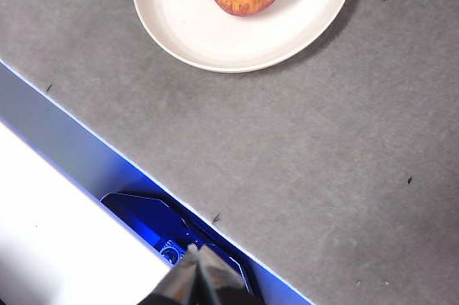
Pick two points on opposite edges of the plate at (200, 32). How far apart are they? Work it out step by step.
Real size ~ 16.3 cm
Opposite edges: (145, 29), (325, 29)
Size in the image = 325 - 145 = 180 px
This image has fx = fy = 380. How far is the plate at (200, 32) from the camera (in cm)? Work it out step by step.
Depth = focal length * real size / size in the image = 380 * 16.3 / 180 = 34.4 cm
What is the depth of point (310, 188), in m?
0.326
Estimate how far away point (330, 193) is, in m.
0.323
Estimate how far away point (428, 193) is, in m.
0.308
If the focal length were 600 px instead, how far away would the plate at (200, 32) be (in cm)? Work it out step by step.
Depth = focal length * real size / size in the image = 600 * 16.3 / 180 = 54.3 cm
